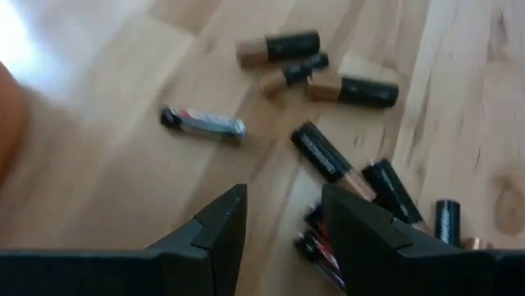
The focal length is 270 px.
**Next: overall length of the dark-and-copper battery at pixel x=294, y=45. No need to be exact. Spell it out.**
five centimetres

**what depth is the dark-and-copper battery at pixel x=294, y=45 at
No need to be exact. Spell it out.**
sixteen centimetres

